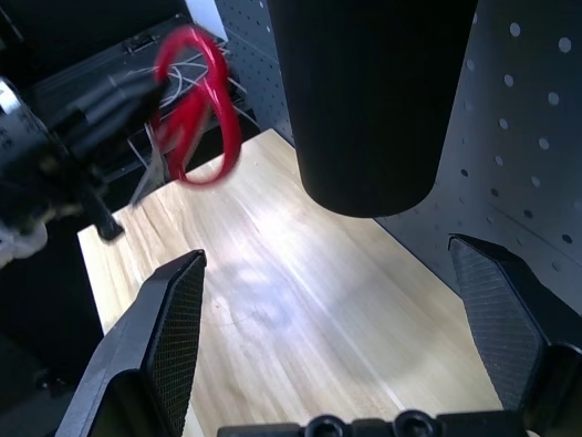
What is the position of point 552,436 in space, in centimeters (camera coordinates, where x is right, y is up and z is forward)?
(5.2, -4.3, 8.3)

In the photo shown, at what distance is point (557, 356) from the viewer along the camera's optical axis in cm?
7.7

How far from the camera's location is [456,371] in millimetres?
319

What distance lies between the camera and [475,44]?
0.193m

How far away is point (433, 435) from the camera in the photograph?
0.060 meters

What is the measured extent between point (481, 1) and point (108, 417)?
19.5cm

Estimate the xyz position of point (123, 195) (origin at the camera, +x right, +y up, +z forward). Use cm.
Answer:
(-29.4, 4.0, 77.6)

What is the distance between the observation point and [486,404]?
29.8 cm

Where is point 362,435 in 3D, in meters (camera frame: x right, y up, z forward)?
(0.010, -0.031, 0.061)

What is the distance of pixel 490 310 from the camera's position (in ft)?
0.331

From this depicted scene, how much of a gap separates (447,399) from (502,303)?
9.83 inches

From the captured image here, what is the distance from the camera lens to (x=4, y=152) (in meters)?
0.262

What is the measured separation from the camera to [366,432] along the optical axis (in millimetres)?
62

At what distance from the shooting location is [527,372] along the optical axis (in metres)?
0.082
